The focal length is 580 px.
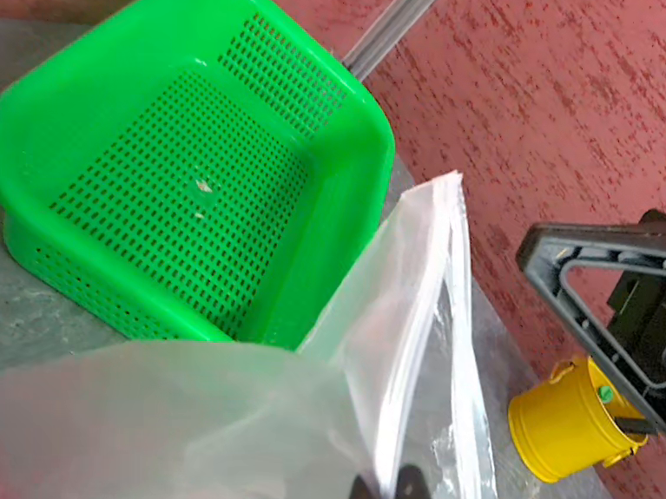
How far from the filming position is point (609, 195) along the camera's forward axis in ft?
2.35

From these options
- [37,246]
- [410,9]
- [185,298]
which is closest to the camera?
[37,246]

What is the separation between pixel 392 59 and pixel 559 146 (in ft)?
0.96

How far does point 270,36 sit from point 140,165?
0.20 metres

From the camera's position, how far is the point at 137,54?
1.651ft

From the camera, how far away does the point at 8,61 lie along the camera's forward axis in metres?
0.49

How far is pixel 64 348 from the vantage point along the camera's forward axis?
417mm

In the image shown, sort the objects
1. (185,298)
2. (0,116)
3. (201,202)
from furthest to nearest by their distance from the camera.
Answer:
(201,202) → (185,298) → (0,116)

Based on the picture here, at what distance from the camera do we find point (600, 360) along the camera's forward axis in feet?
0.66

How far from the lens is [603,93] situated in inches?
27.36

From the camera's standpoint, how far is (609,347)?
203 millimetres

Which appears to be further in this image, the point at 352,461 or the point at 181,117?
the point at 181,117

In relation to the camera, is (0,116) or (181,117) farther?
(181,117)

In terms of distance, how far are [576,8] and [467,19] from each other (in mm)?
155

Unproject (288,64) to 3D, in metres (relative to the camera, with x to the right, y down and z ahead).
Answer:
(-0.048, -0.192, 0.631)

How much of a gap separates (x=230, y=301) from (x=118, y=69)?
0.20 meters

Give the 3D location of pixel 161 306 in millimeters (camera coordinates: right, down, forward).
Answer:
(-98, 29, 359)

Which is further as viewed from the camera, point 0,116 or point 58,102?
point 58,102

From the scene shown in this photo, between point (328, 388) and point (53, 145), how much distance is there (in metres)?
0.40

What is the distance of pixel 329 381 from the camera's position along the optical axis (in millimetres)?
106

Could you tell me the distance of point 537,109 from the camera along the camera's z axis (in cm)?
75.3

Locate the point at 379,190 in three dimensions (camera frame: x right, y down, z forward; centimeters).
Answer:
(4.6, -5.5, 56.3)

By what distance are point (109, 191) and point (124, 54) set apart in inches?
4.10
